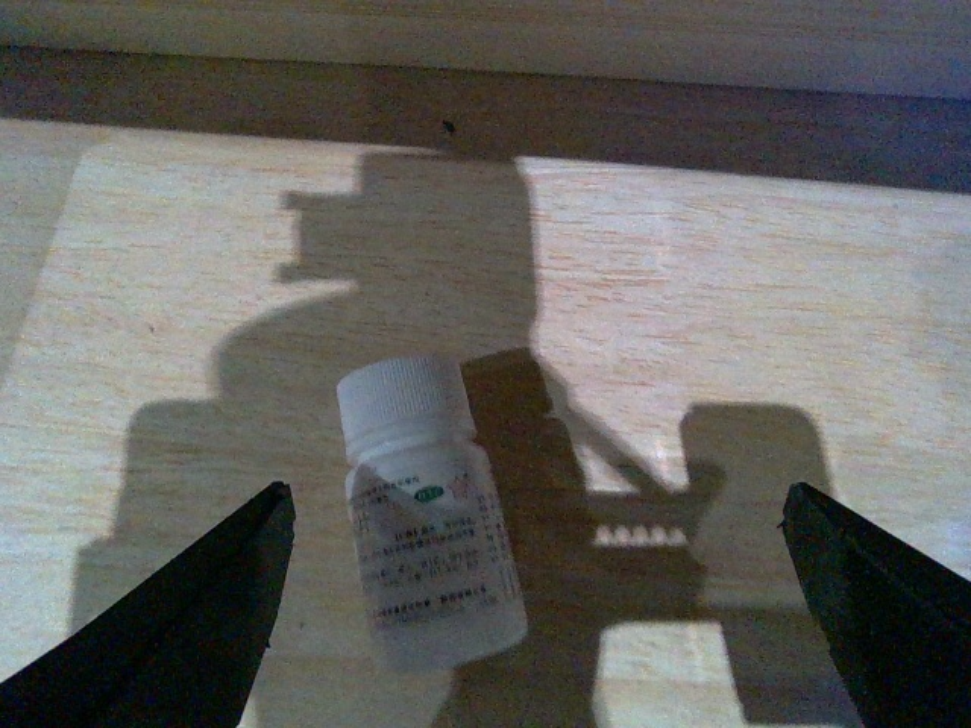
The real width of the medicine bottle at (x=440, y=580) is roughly 1 in.
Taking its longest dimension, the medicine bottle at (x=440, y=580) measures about 2 in.
